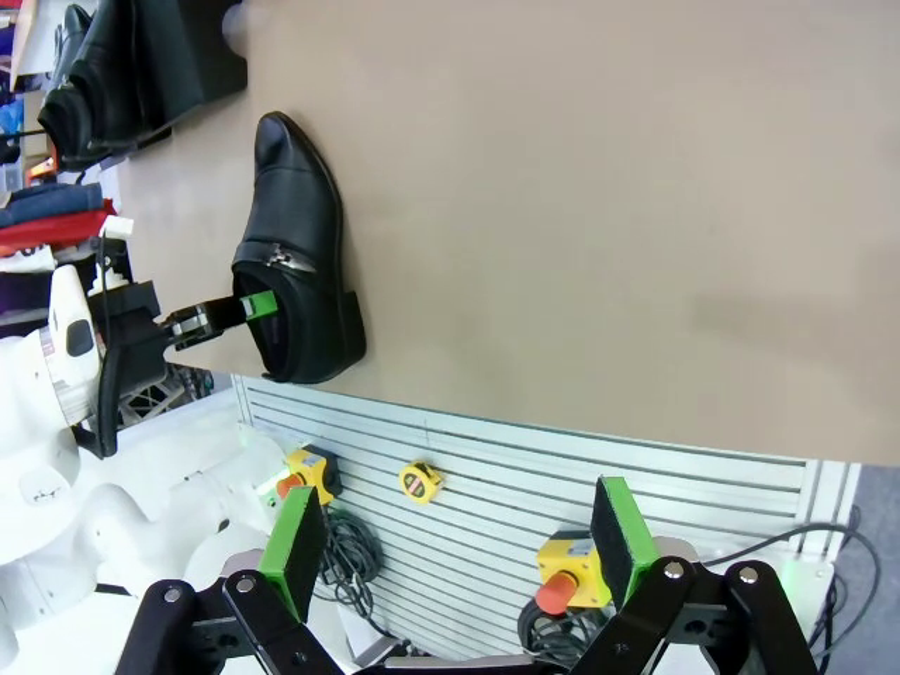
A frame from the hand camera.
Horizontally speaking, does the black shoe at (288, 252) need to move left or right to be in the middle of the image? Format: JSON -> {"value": "right"}
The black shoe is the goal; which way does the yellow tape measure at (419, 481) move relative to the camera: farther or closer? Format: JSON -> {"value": "closer"}
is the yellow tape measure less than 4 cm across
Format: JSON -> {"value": false}
